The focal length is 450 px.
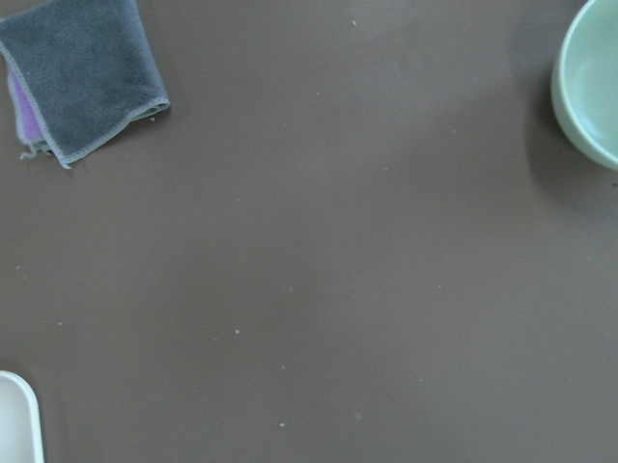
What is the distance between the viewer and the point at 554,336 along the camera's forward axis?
33.1 cm

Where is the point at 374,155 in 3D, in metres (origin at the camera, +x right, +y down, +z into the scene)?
(0.050, -0.058, 0.349)

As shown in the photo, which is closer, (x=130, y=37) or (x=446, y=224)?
(x=446, y=224)

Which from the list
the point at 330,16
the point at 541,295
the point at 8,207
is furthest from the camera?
the point at 8,207

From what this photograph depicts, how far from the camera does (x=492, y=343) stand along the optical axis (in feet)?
1.101

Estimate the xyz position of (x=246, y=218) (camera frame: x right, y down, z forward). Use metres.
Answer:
(-0.051, -0.009, 0.358)

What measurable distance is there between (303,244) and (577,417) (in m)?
0.240

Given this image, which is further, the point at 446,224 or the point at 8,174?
the point at 8,174

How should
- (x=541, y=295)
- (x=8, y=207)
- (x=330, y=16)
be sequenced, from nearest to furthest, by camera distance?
(x=541, y=295)
(x=330, y=16)
(x=8, y=207)

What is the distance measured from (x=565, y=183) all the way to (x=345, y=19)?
21.1cm

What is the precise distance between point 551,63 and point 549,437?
0.280m

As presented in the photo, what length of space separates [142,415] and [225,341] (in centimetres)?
9.2

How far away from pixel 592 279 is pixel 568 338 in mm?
47

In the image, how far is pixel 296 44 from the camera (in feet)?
1.176

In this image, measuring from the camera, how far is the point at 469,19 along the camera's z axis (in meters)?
0.344

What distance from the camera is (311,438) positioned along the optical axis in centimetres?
34.8

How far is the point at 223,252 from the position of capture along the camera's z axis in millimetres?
360

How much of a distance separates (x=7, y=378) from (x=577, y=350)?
1.480 ft

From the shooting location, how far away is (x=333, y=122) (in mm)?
353

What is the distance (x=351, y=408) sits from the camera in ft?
1.134

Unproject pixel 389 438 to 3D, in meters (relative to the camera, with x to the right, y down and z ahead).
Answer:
(0.061, 0.160, 0.342)

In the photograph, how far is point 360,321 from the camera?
34.6 centimetres

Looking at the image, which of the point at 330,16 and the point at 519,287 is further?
the point at 330,16
